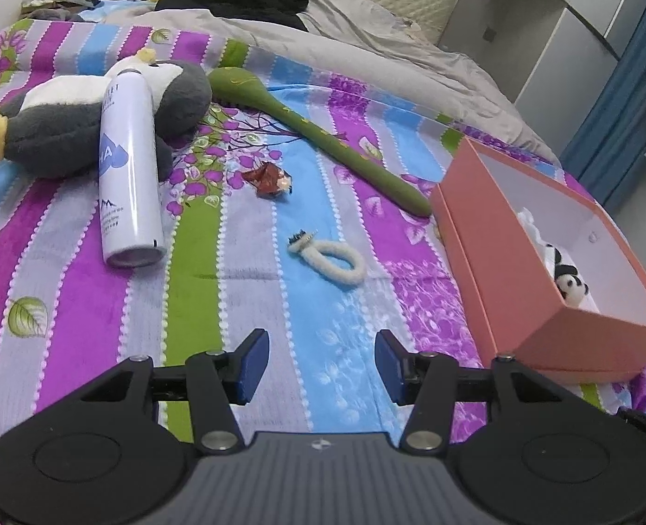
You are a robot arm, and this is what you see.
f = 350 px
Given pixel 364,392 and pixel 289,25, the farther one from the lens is pixel 289,25.
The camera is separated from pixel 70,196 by 11.9 in.
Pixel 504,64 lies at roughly 66.9 in from the camera.
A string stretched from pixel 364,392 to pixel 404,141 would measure 19.6 in.
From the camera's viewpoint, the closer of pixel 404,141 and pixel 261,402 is pixel 261,402.
